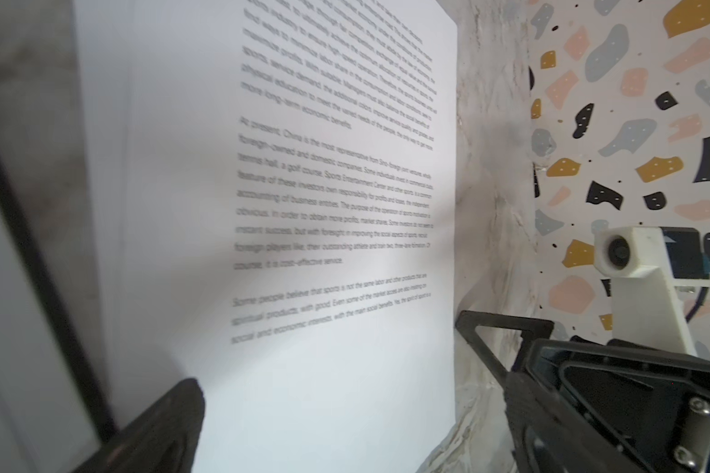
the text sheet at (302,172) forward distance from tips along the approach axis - 6.8 cm
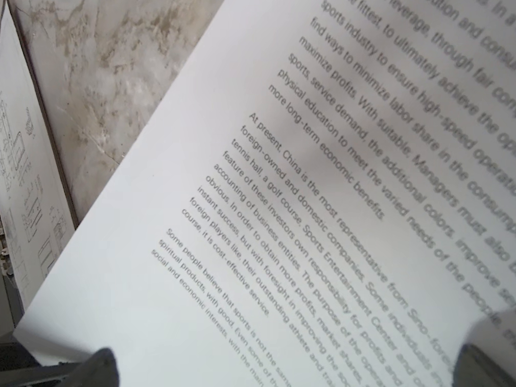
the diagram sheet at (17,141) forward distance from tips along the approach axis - 26.0 cm
